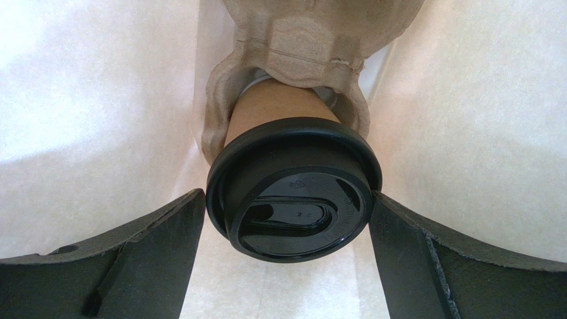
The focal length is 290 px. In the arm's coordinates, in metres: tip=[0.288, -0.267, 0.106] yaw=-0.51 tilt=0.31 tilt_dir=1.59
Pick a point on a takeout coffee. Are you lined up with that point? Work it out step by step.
Takeout coffee: pixel (293, 206)
Going straight down, the gripper lands at: (286, 198)
Offset right in the picture ≈ 0.006 m
Offset up in the picture ≈ 0.010 m (measured parallel to the ground, though from here the point appears below the landing spot)
Picture right, in the arm's axes = (cos(yaw), sin(yaw)) = (cos(-0.51), sin(-0.51)) = (0.873, -0.488)
Picture up, in the arm's axes = (-sin(yaw), cos(yaw)) = (0.488, 0.873)
Move = offset right * picture right + offset up * picture up = 0.006 * (0.873, -0.488) + 0.010 * (0.488, 0.873) = (0.010, 0.006) m
New position = tip + move = (0.288, -0.267) + (0.010, 0.006) = (0.298, -0.261) m
Length of the move = sqrt(0.010^2 + 0.006^2) = 0.012 m
Lined up (within 0.02 m)? 0.012 < 0.02, so yes
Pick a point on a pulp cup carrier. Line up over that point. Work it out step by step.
Pulp cup carrier: pixel (306, 40)
Going straight down, the gripper lands at: (286, 198)
Offset right in the picture ≈ 0.001 m
Offset up in the picture ≈ 0.066 m
Picture right, in the arm's axes = (cos(yaw), sin(yaw)) = (cos(-0.51), sin(-0.51)) = (0.873, -0.488)
Picture up, in the arm's axes = (-sin(yaw), cos(yaw)) = (0.488, 0.873)
Move = offset right * picture right + offset up * picture up = 0.001 * (0.873, -0.488) + 0.066 * (0.488, 0.873) = (0.033, 0.057) m
New position = tip + move = (0.288, -0.267) + (0.033, 0.057) = (0.321, -0.210) m
Length of the move = sqrt(0.033^2 + 0.057^2) = 0.066 m
Lined up before the move (within 0.02 m)? 0.066 >= 0.02, so no
